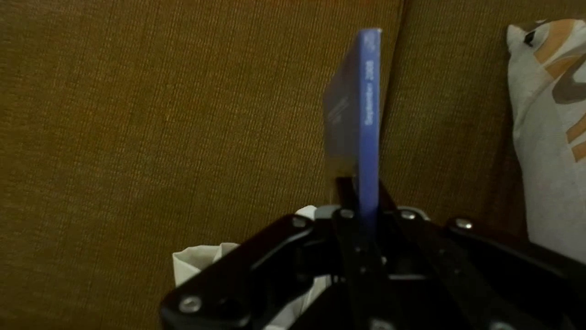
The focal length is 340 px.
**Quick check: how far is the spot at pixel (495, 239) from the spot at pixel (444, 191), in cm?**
approximately 32.9 centimeters

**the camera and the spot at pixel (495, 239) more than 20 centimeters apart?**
no

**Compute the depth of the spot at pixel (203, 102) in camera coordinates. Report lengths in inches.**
approximately 16.1 inches

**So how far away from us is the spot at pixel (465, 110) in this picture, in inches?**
approximately 16.5 inches

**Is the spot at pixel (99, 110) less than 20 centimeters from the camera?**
no

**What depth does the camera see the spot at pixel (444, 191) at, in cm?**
approximately 41.7 centimeters

